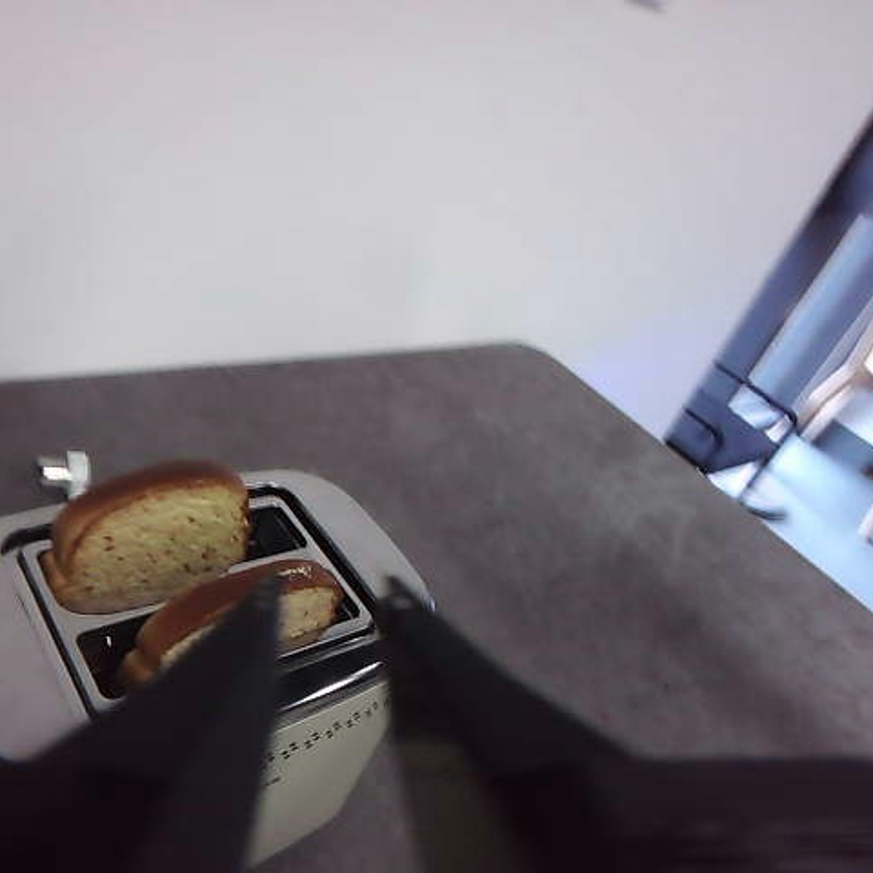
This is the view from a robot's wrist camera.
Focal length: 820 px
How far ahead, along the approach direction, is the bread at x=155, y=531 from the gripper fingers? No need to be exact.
roughly 10 inches
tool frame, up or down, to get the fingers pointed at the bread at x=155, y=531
down
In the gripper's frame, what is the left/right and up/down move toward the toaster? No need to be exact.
left 5 inches / down 6 inches
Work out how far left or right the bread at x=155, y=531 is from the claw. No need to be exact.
left 3 inches
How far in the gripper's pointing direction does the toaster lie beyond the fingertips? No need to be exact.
roughly 7 inches
